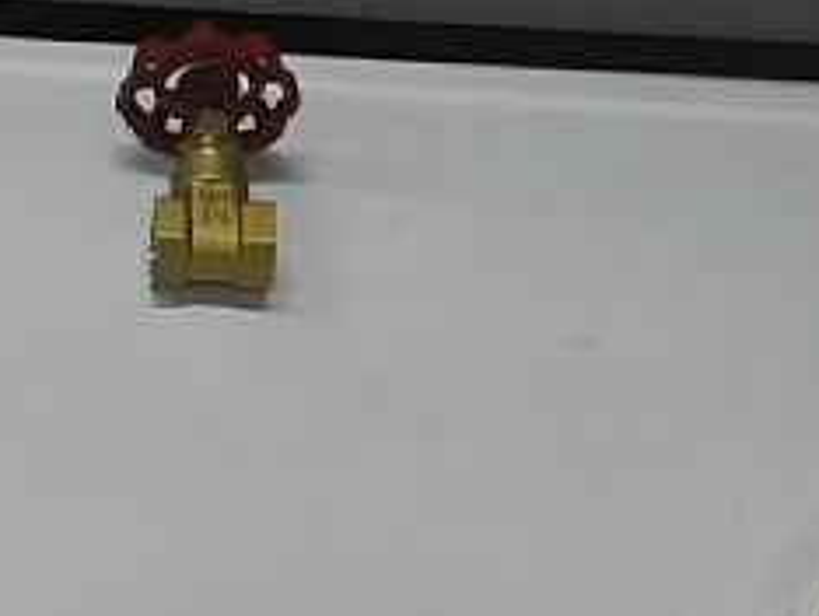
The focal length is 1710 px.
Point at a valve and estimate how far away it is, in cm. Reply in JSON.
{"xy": [204, 96], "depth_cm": 49.5}
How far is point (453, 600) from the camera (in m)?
0.416
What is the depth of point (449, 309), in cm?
48.6
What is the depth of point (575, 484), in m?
0.445
